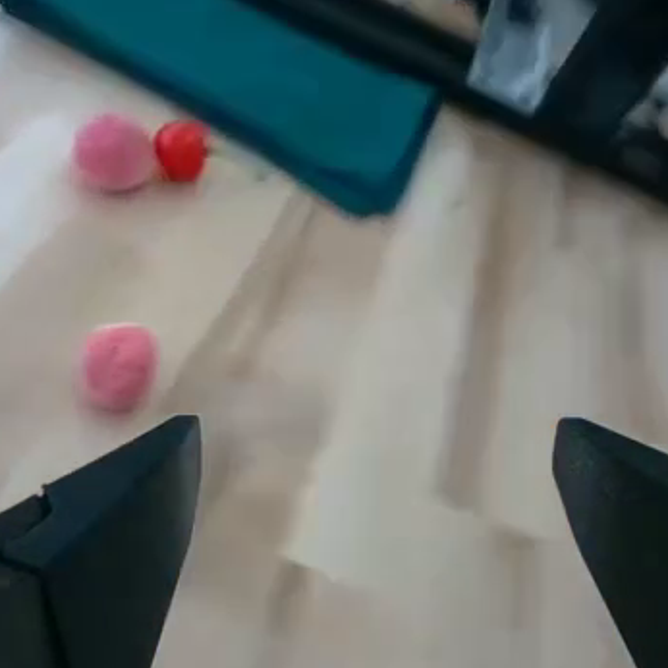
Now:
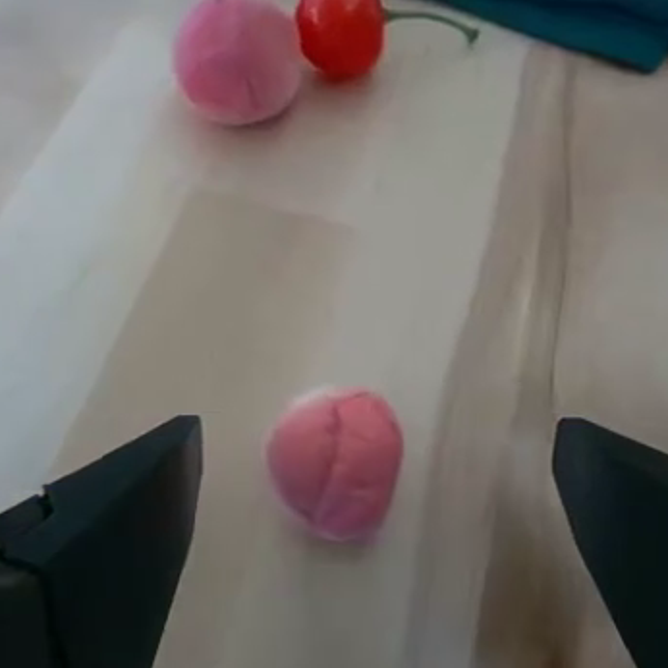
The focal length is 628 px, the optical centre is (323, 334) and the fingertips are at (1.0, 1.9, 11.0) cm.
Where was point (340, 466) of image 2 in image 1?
[117, 359]
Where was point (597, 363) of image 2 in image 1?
[280, 362]
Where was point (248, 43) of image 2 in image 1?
[121, 145]
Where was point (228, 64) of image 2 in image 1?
[107, 154]
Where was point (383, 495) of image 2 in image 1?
[138, 379]
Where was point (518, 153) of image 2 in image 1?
[270, 243]
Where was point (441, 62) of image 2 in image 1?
[239, 184]
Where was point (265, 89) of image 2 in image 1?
[127, 173]
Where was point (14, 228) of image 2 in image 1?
out of view
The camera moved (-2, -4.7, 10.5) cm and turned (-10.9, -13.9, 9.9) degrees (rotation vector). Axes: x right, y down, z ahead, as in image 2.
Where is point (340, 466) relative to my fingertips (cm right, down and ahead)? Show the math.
Same point in image 1: (117, 359)
Lens distortion: small
Without the rotation = (117, 359) rotated by (10.9, 13.9, -9.9) degrees = (272, 261)
Shift in y = 261 - 466 = -205 px
Pixels from centre = 261 - 334 = -73 px
Depth = (focal length * move down - pixels from centre * move ahead) / shift = (628 * (-4.7) - (-73) * 10.5) / (-205) = (-2951.6 - (-766.5)) / (-205) = -2185.1 / (-205) = 10.7 cm
Right of the camera = (x - centre x) * depth / focal length = (340 - 323) * 10.7 / 628 = 0.3 cm
Down from the camera = (y - centre y) * depth / focal length = (466 - 334) * 10.7 / 628 = 2.2 cm
Offset = (right, down, depth) - fingertips = (0.3, 2.2, 10.7) - (1.0, 1.9, 11.0) = (-0.7, 0.3, -0.3) cm
Between the fingers? yes
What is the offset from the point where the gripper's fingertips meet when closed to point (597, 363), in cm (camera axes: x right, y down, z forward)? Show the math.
Same point in image 1: (280, 362)
Lens distortion: small
Without the rotation = (280, 362) rotated by (10.9, 13.9, -9.9) degrees = (429, 235)
Shift in x = 429 - 597 = -168 px
Pixels from centre = 429 - 323 = 106 px
Depth = (focal length * move right - pixels from centre * move ahead) / shift = (628 * (-2) - 106 * 10.5) / (-168) = (-1256 - 1113) / (-168) = -2369 / (-168) = 14.1 cm
Right of the camera = (x - centre x) * depth / focal length = (597 - 323) * 14.1 / 628 = 6.2 cm
Down from the camera = (y - centre y) * depth / focal length = (363 - 334) * 14.1 / 628 = 0.7 cm
Offset = (right, down, depth) - fingertips = (6.2, 0.7, 14.1) - (1.0, 1.9, 11.0) = (5.2, -1.2, 3.1) cm
Between the fingers? no
